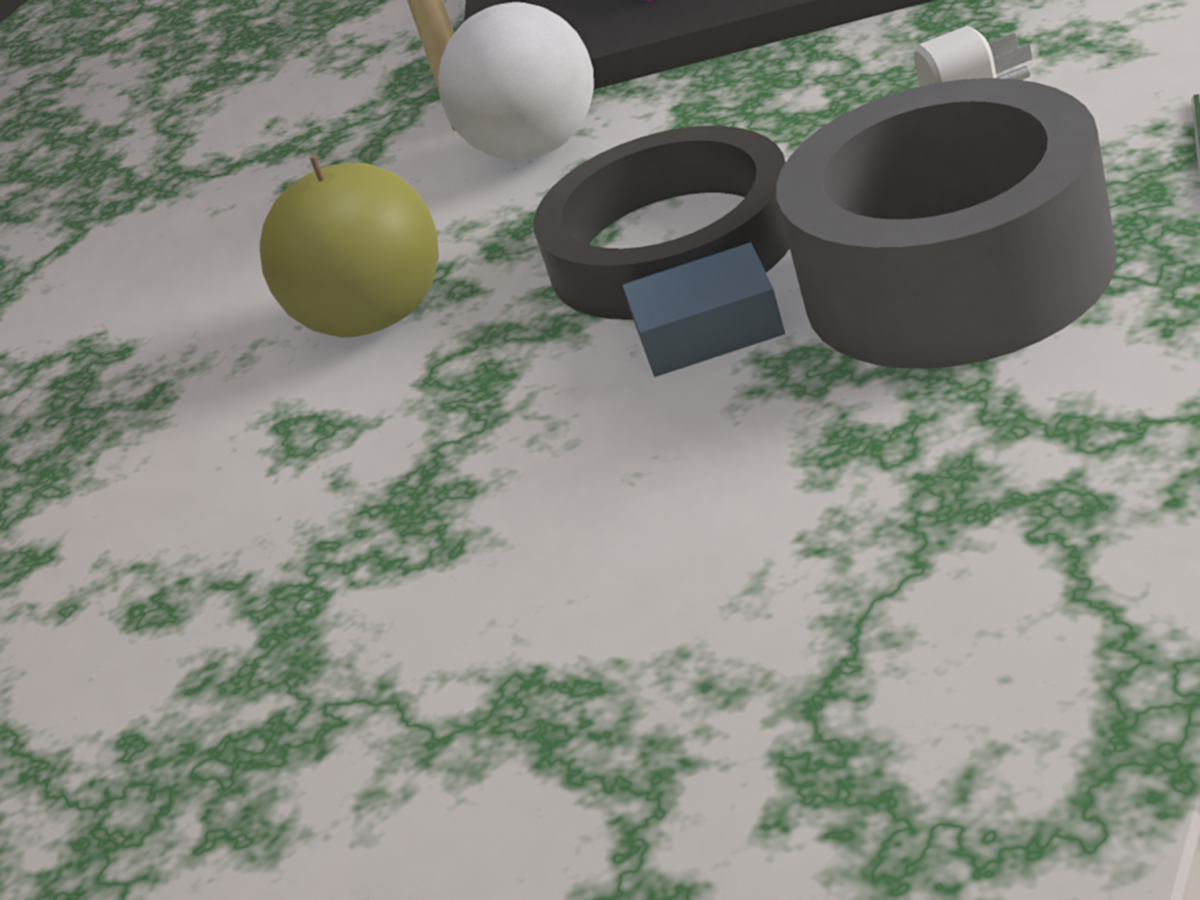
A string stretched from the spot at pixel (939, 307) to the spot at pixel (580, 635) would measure 6.3 in.
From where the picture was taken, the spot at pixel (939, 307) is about 26.8 in away.
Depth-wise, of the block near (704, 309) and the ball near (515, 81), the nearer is the block.
